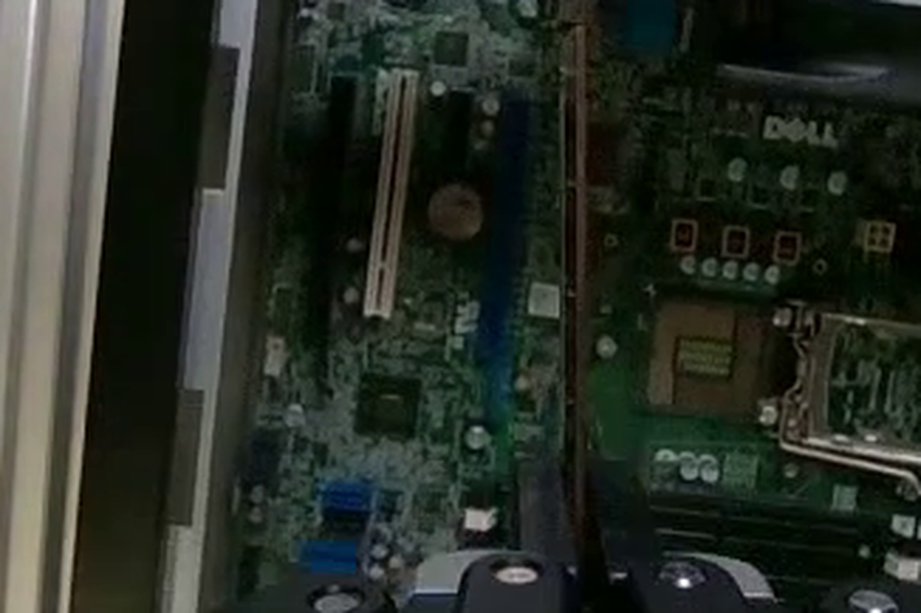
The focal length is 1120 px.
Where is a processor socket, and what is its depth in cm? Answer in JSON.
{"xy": [871, 388], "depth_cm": 40.0}
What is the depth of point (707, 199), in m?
0.40
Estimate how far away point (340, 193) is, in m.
0.39
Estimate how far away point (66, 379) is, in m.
0.41
